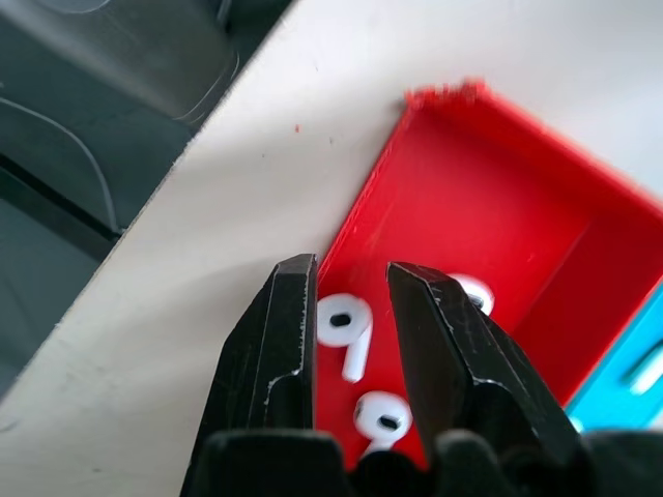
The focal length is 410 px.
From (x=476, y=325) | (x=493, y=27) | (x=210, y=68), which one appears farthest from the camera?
(x=210, y=68)

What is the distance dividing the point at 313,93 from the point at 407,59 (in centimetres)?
2.6

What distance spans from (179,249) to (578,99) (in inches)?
4.55

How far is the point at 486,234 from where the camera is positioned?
12.0 cm

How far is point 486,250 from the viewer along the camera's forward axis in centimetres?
12.2

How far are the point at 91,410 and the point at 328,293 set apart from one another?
8.1cm

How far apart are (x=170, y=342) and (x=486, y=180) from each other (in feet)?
0.335

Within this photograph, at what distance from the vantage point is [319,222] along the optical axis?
4.49 inches

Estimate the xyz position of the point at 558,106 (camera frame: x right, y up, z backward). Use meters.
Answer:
(0.062, 0.038, -0.109)

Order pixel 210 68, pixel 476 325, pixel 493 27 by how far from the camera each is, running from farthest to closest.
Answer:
1. pixel 210 68
2. pixel 493 27
3. pixel 476 325

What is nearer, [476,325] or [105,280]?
[476,325]

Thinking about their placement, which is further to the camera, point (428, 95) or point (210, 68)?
point (210, 68)

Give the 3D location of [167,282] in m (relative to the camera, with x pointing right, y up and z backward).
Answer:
(-0.045, -0.010, -0.116)

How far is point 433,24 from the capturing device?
4.06 inches

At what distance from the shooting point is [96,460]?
0.422 ft

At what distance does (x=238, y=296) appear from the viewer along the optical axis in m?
0.118

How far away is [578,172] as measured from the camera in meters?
0.093

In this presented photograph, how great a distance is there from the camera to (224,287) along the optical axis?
117 millimetres

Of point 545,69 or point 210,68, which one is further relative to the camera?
point 210,68

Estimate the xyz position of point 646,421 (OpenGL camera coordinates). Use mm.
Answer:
(112, -62, -143)

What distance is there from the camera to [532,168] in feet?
0.363

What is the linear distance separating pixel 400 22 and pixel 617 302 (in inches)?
3.61

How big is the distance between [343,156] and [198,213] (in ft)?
0.139
